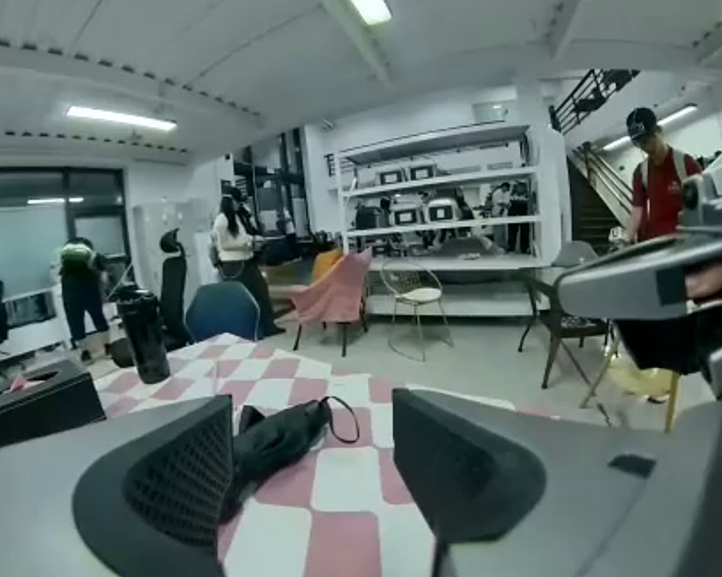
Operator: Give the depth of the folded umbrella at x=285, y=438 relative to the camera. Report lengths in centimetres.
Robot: Approximately 28.5 centimetres.
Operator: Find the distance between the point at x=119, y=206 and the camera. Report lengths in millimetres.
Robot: Approximately 3031 millimetres.
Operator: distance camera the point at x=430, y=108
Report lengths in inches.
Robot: Approximately 255.3 inches.
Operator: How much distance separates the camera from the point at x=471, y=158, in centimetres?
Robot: Approximately 715.3 centimetres.
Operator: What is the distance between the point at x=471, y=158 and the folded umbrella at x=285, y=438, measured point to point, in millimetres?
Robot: Approximately 8586 millimetres.
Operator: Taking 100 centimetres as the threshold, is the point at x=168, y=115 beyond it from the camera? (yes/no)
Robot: Yes.
